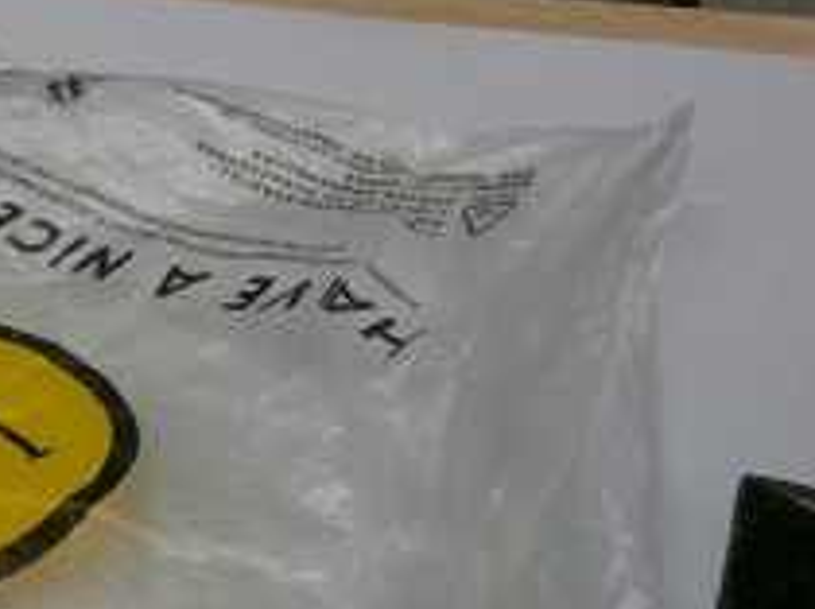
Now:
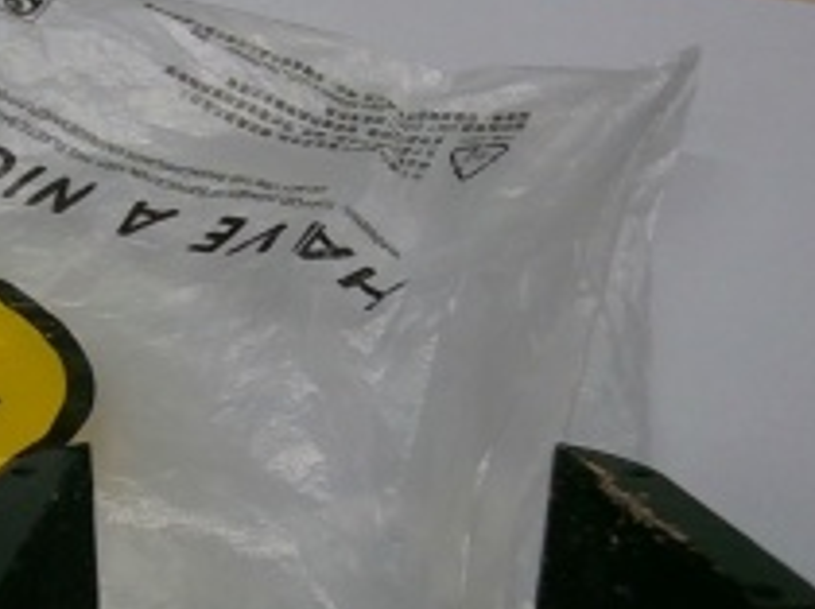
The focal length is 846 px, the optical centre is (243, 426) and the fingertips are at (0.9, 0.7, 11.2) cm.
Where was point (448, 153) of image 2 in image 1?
[460, 211]
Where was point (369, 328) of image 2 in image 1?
[391, 373]
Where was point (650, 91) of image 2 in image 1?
[647, 146]
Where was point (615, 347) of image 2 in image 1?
[623, 383]
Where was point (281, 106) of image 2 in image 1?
[303, 174]
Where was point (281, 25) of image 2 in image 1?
[301, 101]
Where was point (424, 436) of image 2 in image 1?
[445, 470]
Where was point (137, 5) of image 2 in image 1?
[169, 89]
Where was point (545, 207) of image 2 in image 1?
[552, 256]
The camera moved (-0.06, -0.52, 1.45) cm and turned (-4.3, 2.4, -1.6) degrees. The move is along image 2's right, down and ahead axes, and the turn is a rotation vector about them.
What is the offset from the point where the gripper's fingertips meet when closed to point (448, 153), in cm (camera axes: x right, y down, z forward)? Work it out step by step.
Same point in image 1: (460, 211)
Lens distortion: small
Corrected for the turn = (460, 211) rotated by (4.3, -2.4, 1.6) degrees = (434, 150)
Shift in x = 434 − 448 = -14 px
Pixels from centre = 434 − 243 = 191 px
Depth = (focal length × move right − pixels from centre × move ahead) ÷ shift = (846 × (-0.06) − 191 × 1.45) ÷ (-14) = (-50.76 − 276.95) ÷ (-14) = -327.71 ÷ (-14) = 23.4 cm
Right of the camera = (x − centre x) × depth ÷ focal length = (448 − 243) × 23.4 ÷ 846 = 5.7 cm
Down from the camera = (y − centre y) × depth ÷ focal length = (153 − 426) × 23.4 ÷ 846 = -7.6 cm
Offset = (right, down, depth) − fingertips = (5.7, -7.6, 23.4) − (0.9, 0.7, 11.2) = (4.8, -8.3, 12.2) cm
Would the fingertips close on that exact spot? no
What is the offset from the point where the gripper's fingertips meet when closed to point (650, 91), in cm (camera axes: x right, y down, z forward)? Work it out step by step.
Same point in image 1: (647, 146)
Lens distortion: small
Corrected for the turn = (647, 146) rotated by (4.3, -2.4, 1.6) degrees = (623, 91)
Shift in x = 623 − 650 = -27 px
Pixels from centre = 623 − 243 = 380 px
Depth = (focal length × move right − pixels from centre × move ahead) ÷ shift = (846 × (-0.06) − 380 × 1.45) ÷ (-27) = (-50.76 − 551) ÷ (-27) = -601.76 ÷ (-27) = 22.3 cm
Right of the camera = (x − centre x) × depth ÷ focal length = (650 − 243) × 22.3 ÷ 846 = 10.7 cm
Down from the camera = (y − centre y) × depth ÷ focal length = (91 − 426) × 22.3 ÷ 846 = -8.8 cm
Offset = (right, down, depth) − fingertips = (10.7, -8.8, 22.3) − (0.9, 0.7, 11.2) = (9.8, -9.5, 11.1) cm
Would the fingertips close on that exact spot? no
